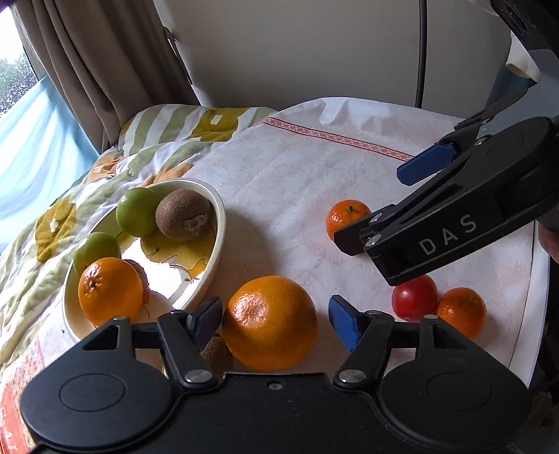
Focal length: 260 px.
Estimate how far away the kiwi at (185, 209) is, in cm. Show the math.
True span ≈ 4.8 cm
Edges: (167, 236), (198, 192)
Apparent span = sqrt((198 - 167)^2 + (236 - 192)^2) = 54 px
Distance from the camera = focal length * true span / apparent span = 260 * 4.8 / 54 = 23.1 cm
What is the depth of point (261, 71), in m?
0.876
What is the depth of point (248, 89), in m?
1.000
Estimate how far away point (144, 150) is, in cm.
75.0
